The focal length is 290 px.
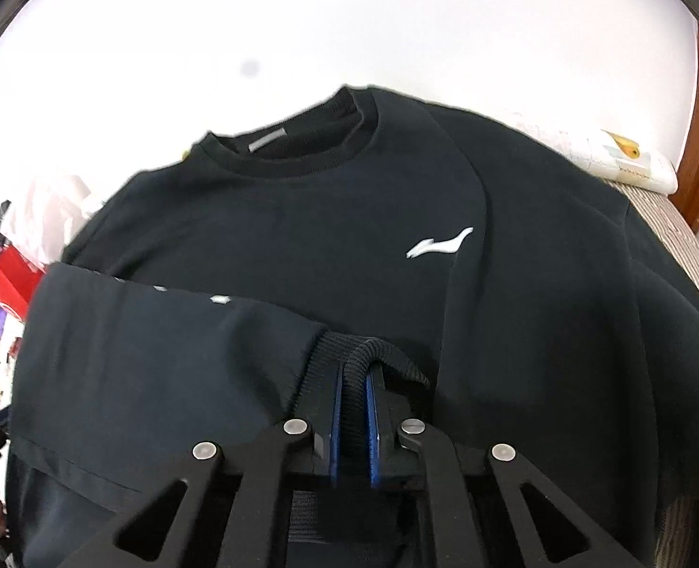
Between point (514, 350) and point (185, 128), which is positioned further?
point (185, 128)

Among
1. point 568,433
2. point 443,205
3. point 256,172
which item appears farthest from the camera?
point 256,172

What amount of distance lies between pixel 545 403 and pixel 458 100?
0.238m

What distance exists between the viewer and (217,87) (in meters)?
0.226

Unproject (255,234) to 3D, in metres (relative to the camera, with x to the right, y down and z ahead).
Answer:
(-0.064, -0.034, 0.191)

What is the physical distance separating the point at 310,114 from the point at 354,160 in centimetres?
6.9

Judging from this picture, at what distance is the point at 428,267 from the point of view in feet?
0.524

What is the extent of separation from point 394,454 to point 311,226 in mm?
150

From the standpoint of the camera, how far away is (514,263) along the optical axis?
152 millimetres

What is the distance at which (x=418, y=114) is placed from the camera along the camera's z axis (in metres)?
0.202

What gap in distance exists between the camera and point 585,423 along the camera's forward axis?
102mm

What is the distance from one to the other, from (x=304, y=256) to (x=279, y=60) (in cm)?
19.3

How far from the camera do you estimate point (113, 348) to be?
14.6 cm

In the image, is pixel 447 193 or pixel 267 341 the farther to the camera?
pixel 447 193

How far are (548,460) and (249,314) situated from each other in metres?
0.167

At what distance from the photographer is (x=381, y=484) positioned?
0.060 meters

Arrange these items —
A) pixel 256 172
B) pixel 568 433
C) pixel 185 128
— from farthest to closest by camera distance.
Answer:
pixel 185 128 > pixel 256 172 > pixel 568 433

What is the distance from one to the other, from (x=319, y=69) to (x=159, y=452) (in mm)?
304

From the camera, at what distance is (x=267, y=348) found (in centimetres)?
12.7

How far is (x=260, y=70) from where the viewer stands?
0.693 feet

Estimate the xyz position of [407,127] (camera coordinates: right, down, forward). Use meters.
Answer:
(0.044, -0.122, 0.201)

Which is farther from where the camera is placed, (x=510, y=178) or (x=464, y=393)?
(x=510, y=178)

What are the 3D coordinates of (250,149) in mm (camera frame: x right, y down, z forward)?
(-85, -116, 221)
